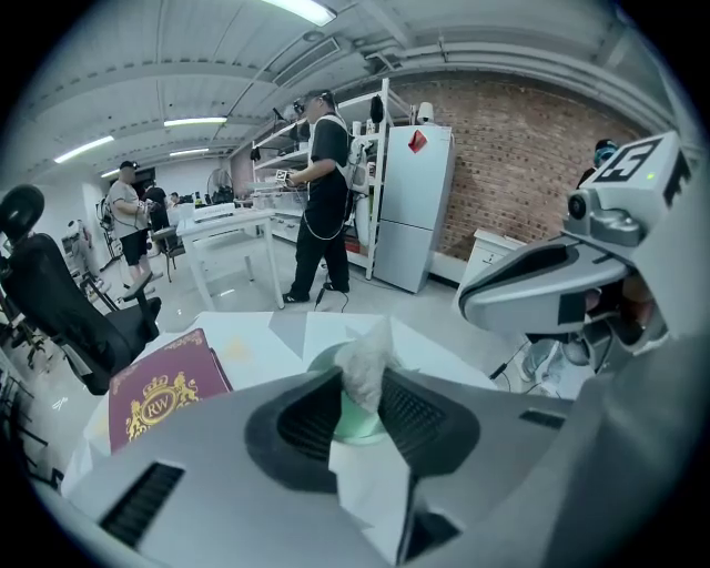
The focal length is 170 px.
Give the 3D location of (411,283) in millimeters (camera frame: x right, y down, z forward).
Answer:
(558, -16, 1628)

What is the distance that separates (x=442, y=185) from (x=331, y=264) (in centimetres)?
112.3

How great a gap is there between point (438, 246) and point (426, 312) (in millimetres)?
856

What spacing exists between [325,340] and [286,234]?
273.9cm

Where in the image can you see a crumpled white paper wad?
[363,372]

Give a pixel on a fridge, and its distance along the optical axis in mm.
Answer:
(416, 201), 1264 mm

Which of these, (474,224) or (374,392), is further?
(474,224)

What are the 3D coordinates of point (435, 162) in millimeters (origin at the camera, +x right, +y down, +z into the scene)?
(611, -940, 1036)

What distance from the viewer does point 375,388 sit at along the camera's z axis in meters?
0.09

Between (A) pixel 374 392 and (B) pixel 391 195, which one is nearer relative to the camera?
(A) pixel 374 392

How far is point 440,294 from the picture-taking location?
1739 millimetres

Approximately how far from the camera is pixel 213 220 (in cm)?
78.9

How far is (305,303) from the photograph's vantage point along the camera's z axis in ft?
4.76

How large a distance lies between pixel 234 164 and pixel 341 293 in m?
5.63

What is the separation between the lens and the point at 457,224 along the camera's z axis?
160.0 cm

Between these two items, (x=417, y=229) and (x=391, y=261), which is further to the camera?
(x=391, y=261)

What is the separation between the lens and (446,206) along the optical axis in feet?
4.98

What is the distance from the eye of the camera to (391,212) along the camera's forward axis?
1.44 m

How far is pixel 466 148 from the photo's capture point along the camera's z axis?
3.986ft
